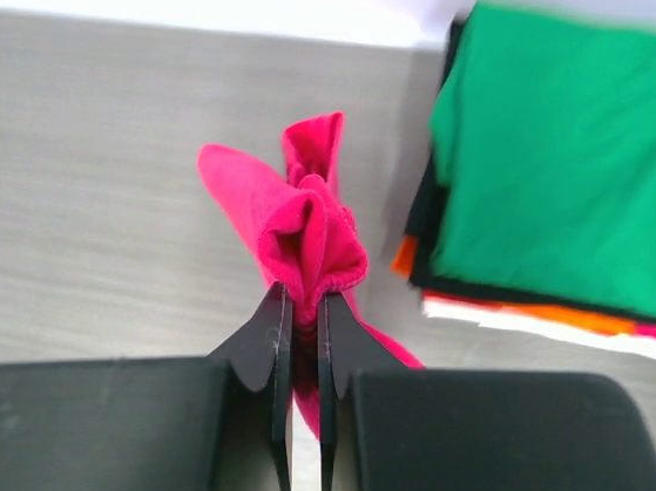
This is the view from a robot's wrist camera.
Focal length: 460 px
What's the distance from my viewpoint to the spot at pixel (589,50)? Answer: 34.4cm
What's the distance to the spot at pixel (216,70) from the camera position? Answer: 51.2cm
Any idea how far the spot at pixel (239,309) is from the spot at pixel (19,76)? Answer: 39.6cm
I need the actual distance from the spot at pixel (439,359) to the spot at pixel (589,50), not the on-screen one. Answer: 29.2cm
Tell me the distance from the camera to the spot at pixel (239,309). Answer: 47.6cm
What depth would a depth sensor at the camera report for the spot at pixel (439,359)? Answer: 45.1cm
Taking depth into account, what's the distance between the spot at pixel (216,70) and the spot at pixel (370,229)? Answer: 25.1cm
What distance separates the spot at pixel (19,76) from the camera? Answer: 53.6cm
